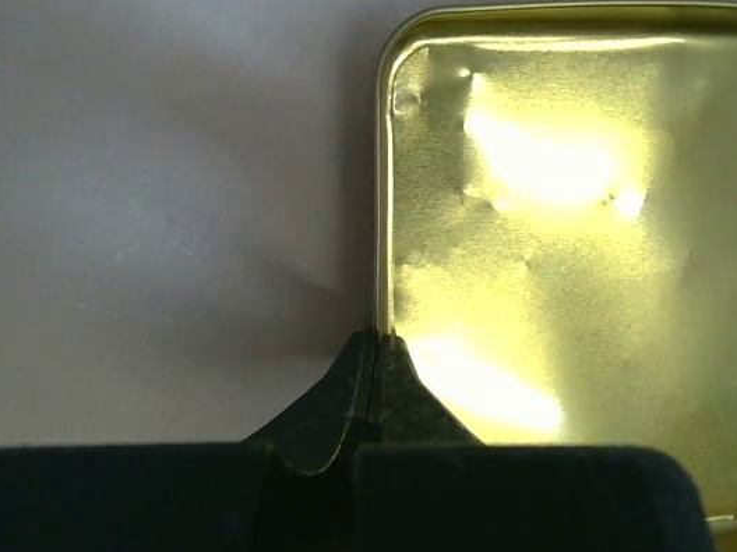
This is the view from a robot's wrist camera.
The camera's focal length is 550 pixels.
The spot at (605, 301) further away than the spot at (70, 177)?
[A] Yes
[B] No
[A] Yes

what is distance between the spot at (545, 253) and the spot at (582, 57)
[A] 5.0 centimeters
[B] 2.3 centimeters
[A] 5.0 centimeters

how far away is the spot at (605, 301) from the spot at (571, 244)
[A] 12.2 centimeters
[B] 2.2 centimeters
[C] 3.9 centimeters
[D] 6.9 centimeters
[B] 2.2 centimeters

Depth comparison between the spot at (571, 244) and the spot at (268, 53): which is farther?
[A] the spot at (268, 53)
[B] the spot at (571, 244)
[B] the spot at (571, 244)

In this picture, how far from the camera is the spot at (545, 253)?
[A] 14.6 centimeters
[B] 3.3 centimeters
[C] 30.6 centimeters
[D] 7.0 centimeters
[A] 14.6 centimeters

